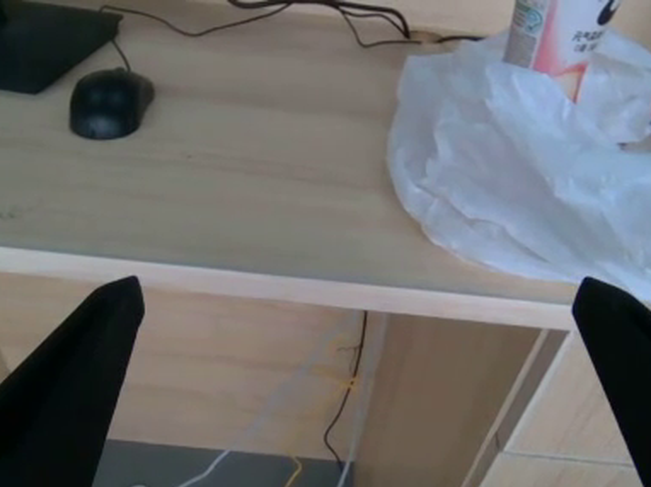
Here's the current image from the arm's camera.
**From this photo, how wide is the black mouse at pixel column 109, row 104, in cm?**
Roughly 5.6 cm.

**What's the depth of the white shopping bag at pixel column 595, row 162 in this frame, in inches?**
Roughly 10.0 in.

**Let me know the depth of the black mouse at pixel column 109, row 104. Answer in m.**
Roughly 0.399 m.

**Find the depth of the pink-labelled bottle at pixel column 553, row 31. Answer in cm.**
Roughly 34.5 cm.

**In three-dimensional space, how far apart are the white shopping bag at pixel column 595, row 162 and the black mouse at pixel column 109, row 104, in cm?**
Roughly 32.4 cm.

